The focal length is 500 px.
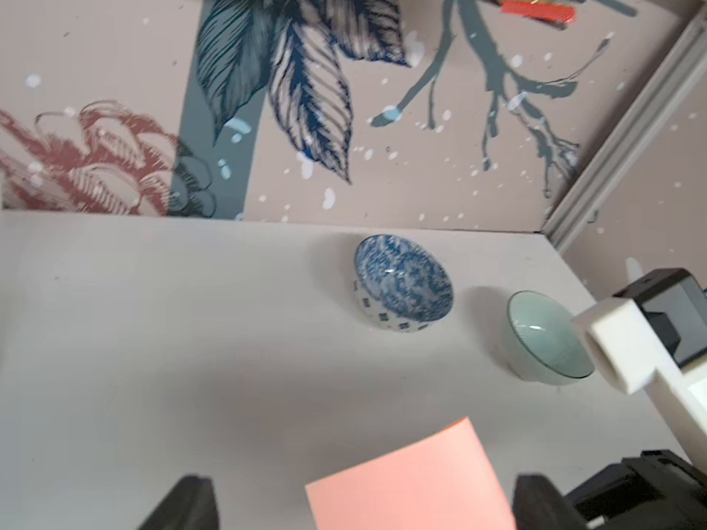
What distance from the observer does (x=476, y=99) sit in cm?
65.8

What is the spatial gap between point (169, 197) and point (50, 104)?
0.146m

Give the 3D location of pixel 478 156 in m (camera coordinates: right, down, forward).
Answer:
(0.188, -0.155, 0.736)

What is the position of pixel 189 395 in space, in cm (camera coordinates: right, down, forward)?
(-13.5, 9.9, 43.1)

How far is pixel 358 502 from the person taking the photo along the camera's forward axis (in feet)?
0.722

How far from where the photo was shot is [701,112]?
690 mm

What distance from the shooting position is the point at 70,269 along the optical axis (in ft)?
1.532

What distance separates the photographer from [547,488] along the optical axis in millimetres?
97

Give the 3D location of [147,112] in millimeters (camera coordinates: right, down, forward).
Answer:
(-206, -145, 496)

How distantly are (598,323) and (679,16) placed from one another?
0.706 metres

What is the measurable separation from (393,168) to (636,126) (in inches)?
15.90

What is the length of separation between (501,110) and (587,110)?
174mm

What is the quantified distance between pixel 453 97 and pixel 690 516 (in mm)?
542

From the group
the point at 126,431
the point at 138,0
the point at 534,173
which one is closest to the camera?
the point at 126,431

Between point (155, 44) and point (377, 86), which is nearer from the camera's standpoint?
point (155, 44)

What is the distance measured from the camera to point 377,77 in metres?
0.576

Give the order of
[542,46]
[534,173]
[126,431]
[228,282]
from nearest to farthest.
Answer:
1. [126,431]
2. [228,282]
3. [542,46]
4. [534,173]

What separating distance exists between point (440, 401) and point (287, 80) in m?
0.357

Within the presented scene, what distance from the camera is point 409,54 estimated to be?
1.867 ft

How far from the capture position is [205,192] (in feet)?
1.906

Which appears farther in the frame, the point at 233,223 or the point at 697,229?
the point at 697,229

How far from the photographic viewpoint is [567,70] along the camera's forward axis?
2.256 ft

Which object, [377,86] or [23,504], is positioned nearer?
[23,504]
